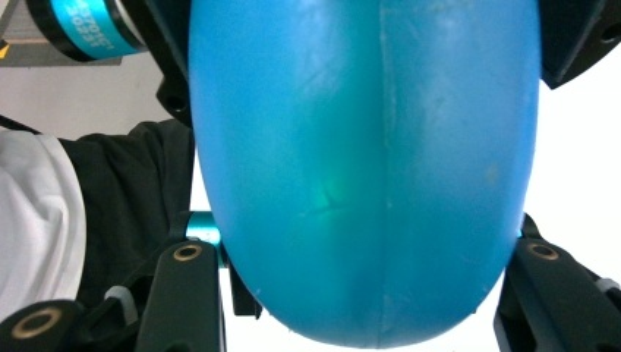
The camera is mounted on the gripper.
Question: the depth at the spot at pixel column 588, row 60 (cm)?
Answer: approx. 7.1cm

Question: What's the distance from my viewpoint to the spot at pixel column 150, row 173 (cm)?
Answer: approx. 36.9cm

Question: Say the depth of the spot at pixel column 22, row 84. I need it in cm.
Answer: approx. 127.3cm

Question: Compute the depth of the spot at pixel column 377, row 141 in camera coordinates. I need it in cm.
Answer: approx. 4.6cm

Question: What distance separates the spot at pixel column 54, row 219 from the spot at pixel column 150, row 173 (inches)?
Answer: approx. 3.9in

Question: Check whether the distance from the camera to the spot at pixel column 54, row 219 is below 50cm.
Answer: yes

